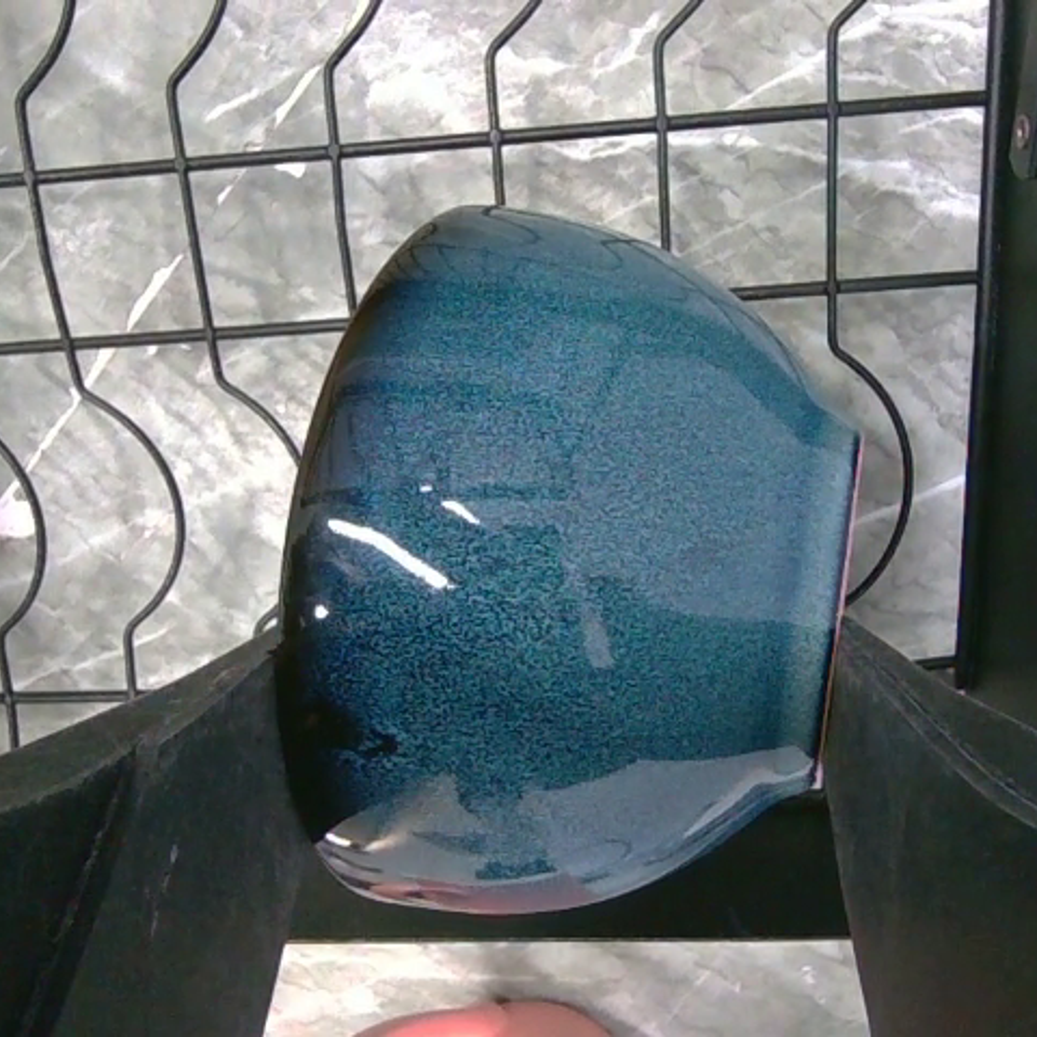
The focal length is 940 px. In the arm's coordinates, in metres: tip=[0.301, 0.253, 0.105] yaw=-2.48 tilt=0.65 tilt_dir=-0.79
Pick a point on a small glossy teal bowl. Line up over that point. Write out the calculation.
Small glossy teal bowl: pixel (564, 567)
Spot straight below the gripper: (575, 631)
Offset right in the image: about 0.003 m
Offset up in the image: about 0.020 m
Image right, in the arm's axes = (cos(yaw), sin(yaw)) = (cos(-2.48), sin(-2.48)) = (-0.789, -0.614)
Image up, in the arm's axes = (-sin(yaw), cos(yaw)) = (0.614, -0.789)
Move = offset right * image right + offset up * image up = 0.003 * (-0.789, -0.614) + 0.020 * (0.614, -0.789) = (0.010, -0.018) m
New position = tip + move = (0.301, 0.253) + (0.010, -0.018) = (0.311, 0.235) m
Length of the move = sqrt(0.010^2 + (-0.018)^2) = 0.021 m
Already lined up (within 0.02 m)? 0.021 >= 0.02, so no
